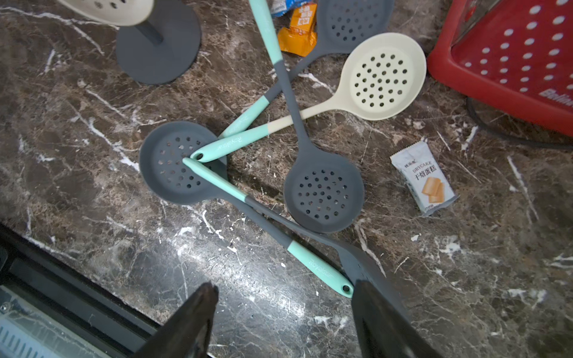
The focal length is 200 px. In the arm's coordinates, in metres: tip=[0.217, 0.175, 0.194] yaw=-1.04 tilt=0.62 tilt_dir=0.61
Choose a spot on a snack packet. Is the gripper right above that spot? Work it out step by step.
Snack packet: at (424, 177)
Going straight down, the gripper lands at: (293, 239)
Gap right in the image ≈ 0.172 m
Gap up in the image ≈ 0.076 m
Image right, in the arm's axes = (cos(yaw), sin(yaw)) = (cos(-1.04), sin(-1.04)) = (0.506, -0.862)
Image up, in the arm's axes = (-sin(yaw), cos(yaw)) = (0.862, 0.506)
Move = gap right × image right + gap up × image up = 0.172 × (0.506, -0.862) + 0.076 × (0.862, 0.506) = (0.153, -0.110) m
Target = tip + move = (0.217, 0.175) + (0.153, -0.110) = (0.370, 0.065) m
Distance to move = √(0.153² + (-0.110)²) = 0.188 m
Lined up (within 0.02 m)? 0.188 ≥ 0.02, so no
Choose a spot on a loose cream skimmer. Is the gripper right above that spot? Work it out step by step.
Loose cream skimmer: at (384, 75)
Going straight down, the gripper lands at: (293, 239)
Gap right in the image ≈ 0.125 m
Gap up in the image ≈ 0.207 m
Image right, in the arm's axes = (cos(yaw), sin(yaw)) = (cos(-1.04), sin(-1.04)) = (0.506, -0.862)
Image up, in the arm's axes = (-sin(yaw), cos(yaw)) = (0.862, 0.506)
Move = gap right × image right + gap up × image up = 0.125 × (0.506, -0.862) + 0.207 × (0.862, 0.506) = (0.242, -0.003) m
Target = tip + move = (0.217, 0.175) + (0.242, -0.003) = (0.459, 0.172) m
Distance to move = √(0.242² + (-0.003)²) = 0.242 m
Lined up (within 0.02 m)? 0.242 ≥ 0.02, so no
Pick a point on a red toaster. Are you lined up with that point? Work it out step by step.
Red toaster: at (511, 58)
Going straight down, the gripper lands at: (293, 239)
Gap right in the image ≈ 0.239 m
Gap up in the image ≈ 0.189 m
Image right, in the arm's axes = (cos(yaw), sin(yaw)) = (cos(-1.04), sin(-1.04)) = (0.506, -0.862)
Image up, in the arm's axes = (-sin(yaw), cos(yaw)) = (0.862, 0.506)
Move = gap right × image right + gap up × image up = 0.239 × (0.506, -0.862) + 0.189 × (0.862, 0.506) = (0.284, -0.110) m
Target = tip + move = (0.217, 0.175) + (0.284, -0.110) = (0.501, 0.065) m
Distance to move = √(0.284² + (-0.110)²) = 0.305 m
Lined up (within 0.02 m)? 0.305 ≥ 0.02, so no
